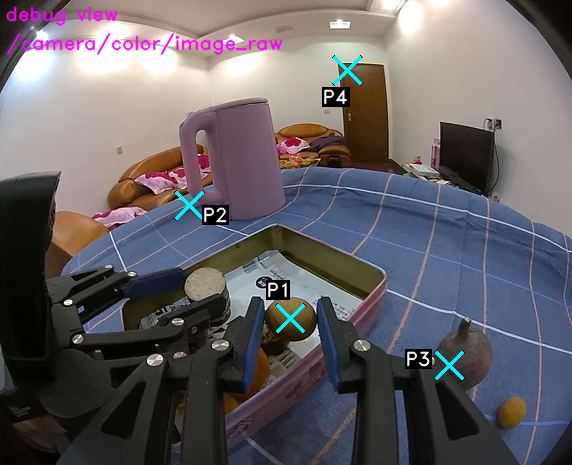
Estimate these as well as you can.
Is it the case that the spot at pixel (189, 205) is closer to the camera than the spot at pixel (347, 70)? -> Yes.
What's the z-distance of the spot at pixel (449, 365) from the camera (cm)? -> About 9.9cm.
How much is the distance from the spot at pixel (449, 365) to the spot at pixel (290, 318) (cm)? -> About 11.3cm.
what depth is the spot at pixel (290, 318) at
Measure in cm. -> About 11.1cm.
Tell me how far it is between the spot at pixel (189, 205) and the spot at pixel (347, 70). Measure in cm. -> About 426.8cm.
